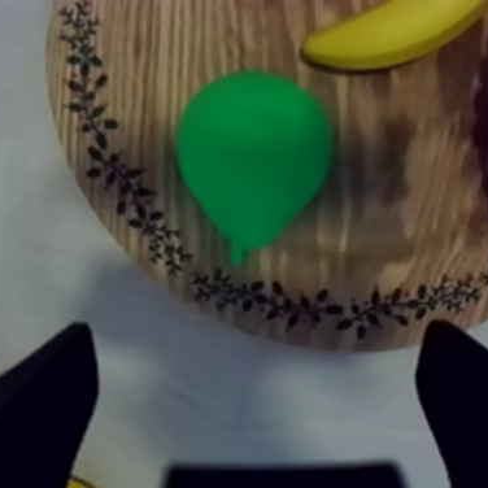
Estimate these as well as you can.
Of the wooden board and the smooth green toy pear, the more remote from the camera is the wooden board.
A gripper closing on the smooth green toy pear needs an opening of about 0.069 meters.
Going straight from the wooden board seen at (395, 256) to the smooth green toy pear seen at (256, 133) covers 0.113 meters.
